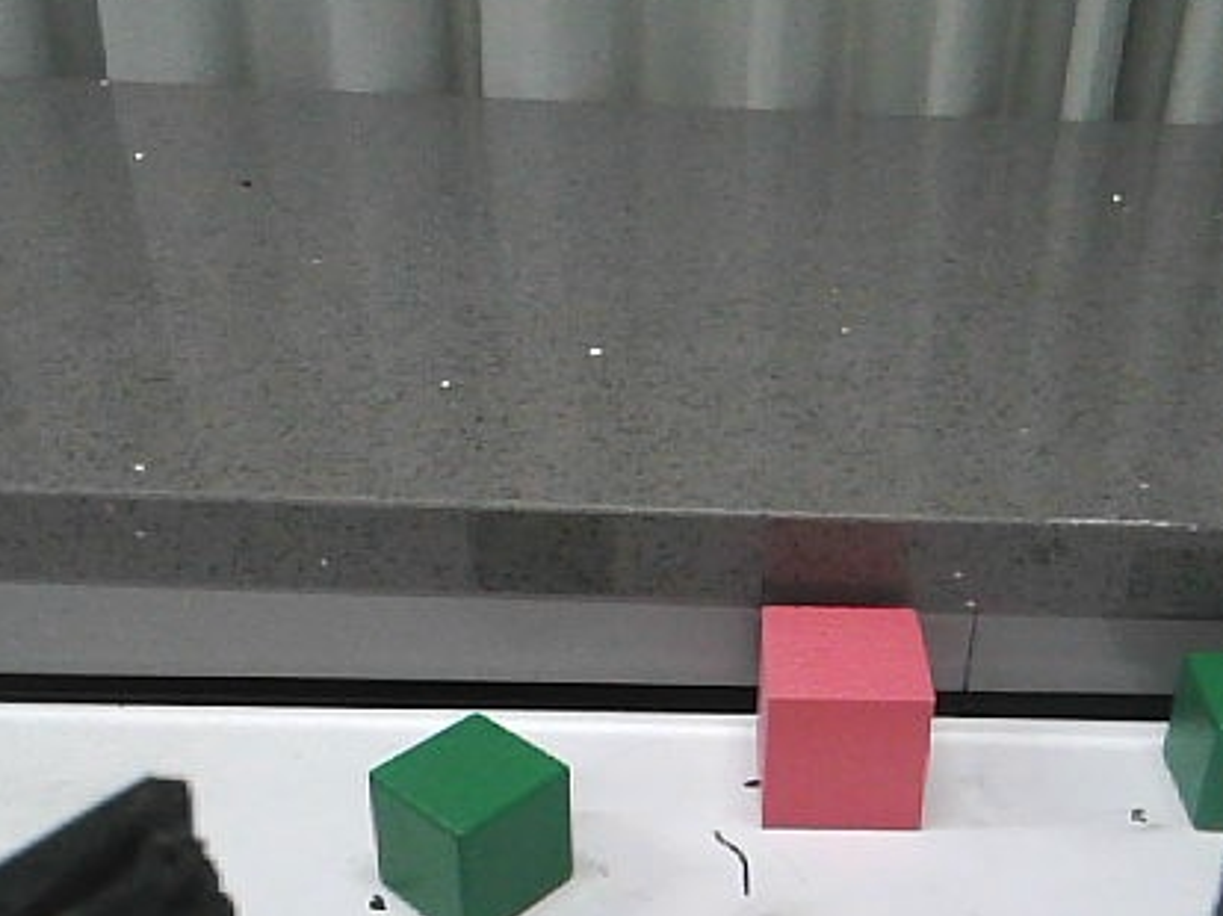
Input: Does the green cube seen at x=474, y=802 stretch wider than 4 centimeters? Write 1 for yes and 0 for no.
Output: 1
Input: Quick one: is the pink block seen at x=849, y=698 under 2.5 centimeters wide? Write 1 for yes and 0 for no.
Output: 0
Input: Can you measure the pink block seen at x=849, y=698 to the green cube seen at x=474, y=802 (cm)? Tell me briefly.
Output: About 13.1 centimeters, straight-line.
